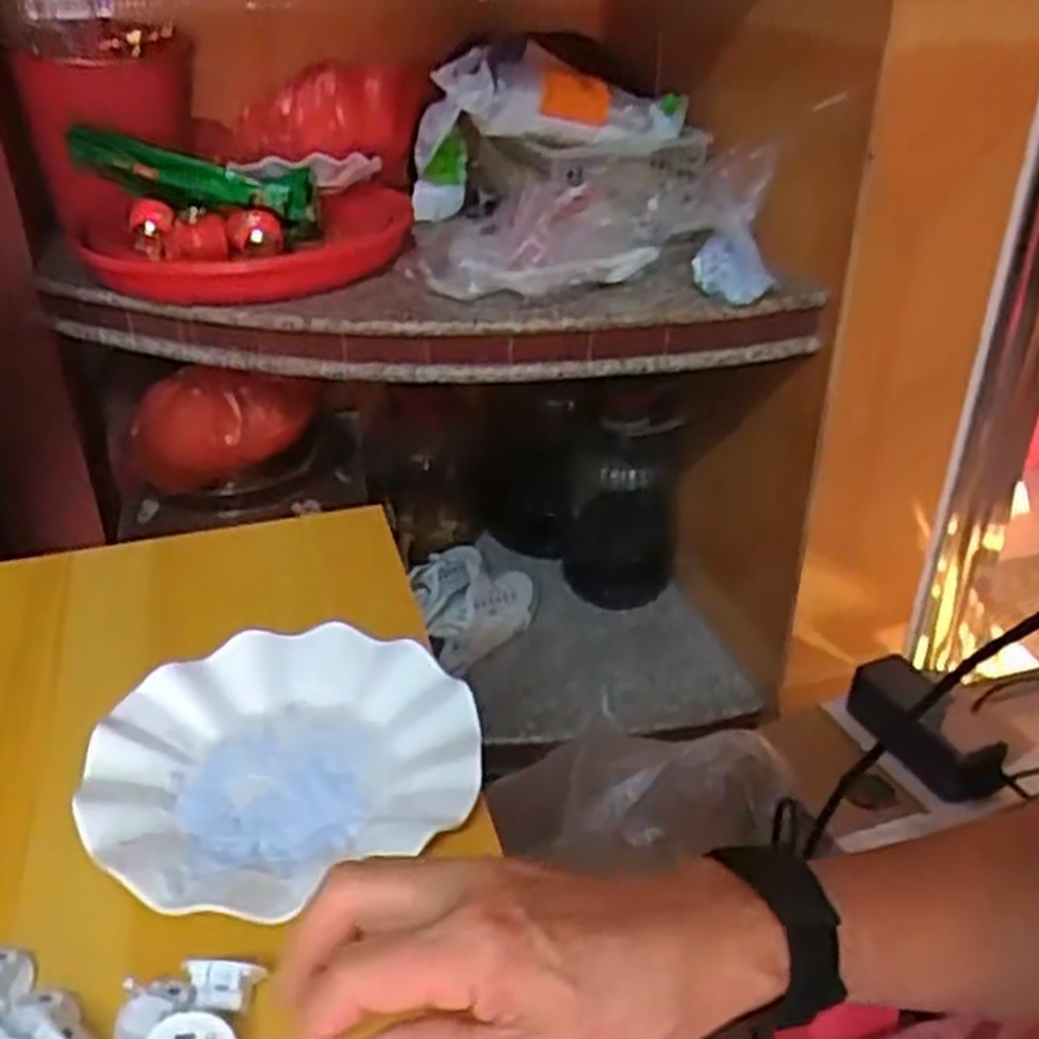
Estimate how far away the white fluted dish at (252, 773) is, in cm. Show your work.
Endpoints: (80, 775), (480, 775)
Physical size ≈ 19.6 cm
Apparent size = 480 − 80 = 400 px
Focal length ≈ 1000 px
Distance = focal length × physical size ÷ apparent size = 1000 × 19.6 ÷ 400 = 49.0 cm
